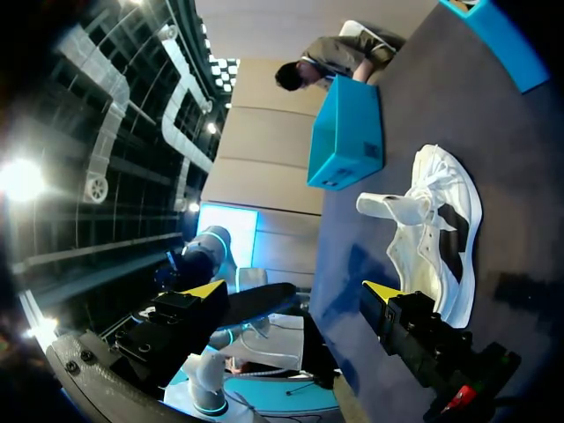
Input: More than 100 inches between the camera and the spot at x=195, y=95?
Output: yes
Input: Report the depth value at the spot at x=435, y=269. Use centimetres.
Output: 15.0 centimetres
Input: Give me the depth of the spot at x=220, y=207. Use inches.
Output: 73.8 inches
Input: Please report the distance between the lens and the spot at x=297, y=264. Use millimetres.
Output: 2134 millimetres
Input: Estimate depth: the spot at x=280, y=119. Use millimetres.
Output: 2244 millimetres
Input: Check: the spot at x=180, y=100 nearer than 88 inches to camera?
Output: no
